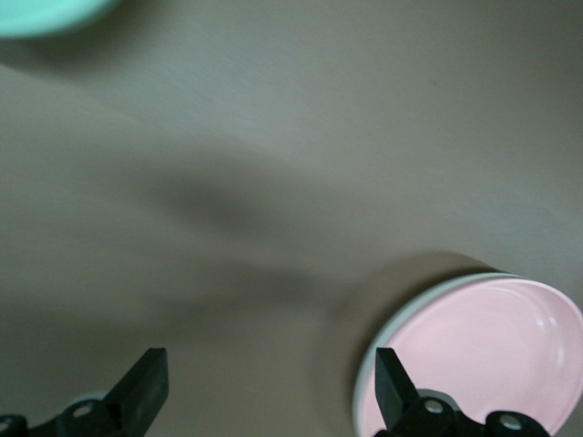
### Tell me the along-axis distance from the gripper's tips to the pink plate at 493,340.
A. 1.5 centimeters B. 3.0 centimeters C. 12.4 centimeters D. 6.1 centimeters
C

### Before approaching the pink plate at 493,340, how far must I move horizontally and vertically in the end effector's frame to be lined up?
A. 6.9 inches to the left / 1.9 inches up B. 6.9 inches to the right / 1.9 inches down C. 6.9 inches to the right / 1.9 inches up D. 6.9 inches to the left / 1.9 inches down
B

